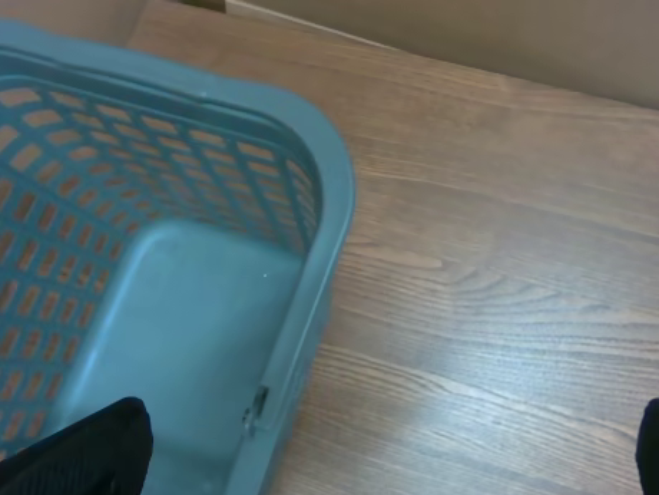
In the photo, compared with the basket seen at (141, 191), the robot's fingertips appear lower.
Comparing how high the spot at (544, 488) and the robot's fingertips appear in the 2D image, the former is lower.
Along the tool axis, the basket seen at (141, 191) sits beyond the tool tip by 354 millimetres.
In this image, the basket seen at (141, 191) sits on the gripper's left.
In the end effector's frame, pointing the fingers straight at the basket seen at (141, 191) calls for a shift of 235 millimetres to the left and 65 millimetres down.
